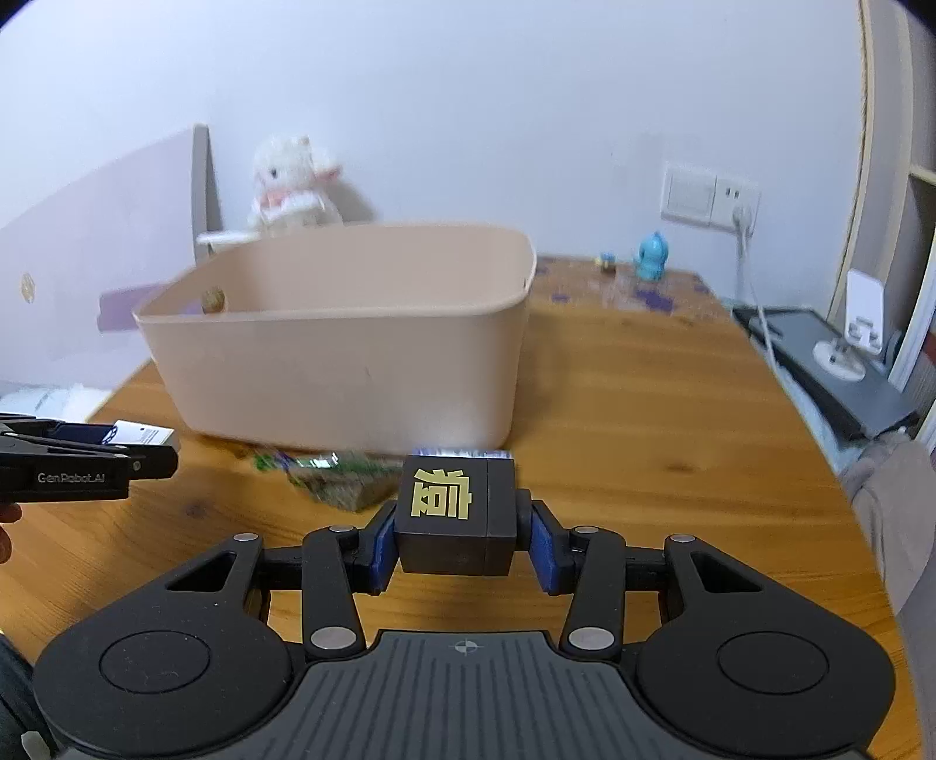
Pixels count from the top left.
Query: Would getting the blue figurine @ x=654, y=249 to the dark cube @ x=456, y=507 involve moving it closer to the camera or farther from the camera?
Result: Closer.
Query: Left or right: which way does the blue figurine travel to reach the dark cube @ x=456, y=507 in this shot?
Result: Left.
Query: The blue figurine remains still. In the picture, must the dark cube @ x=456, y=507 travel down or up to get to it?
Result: Up.
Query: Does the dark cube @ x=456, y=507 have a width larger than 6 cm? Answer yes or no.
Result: No.
